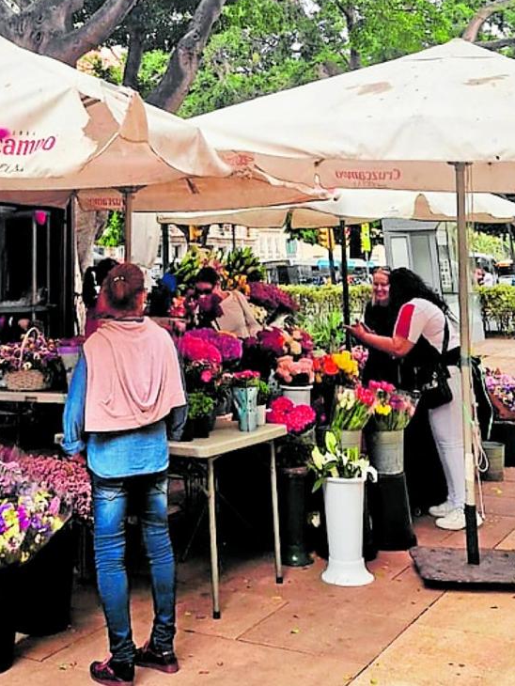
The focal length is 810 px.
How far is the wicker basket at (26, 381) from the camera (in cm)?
459.8
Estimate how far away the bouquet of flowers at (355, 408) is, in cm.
468.0
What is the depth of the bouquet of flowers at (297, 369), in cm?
489.5
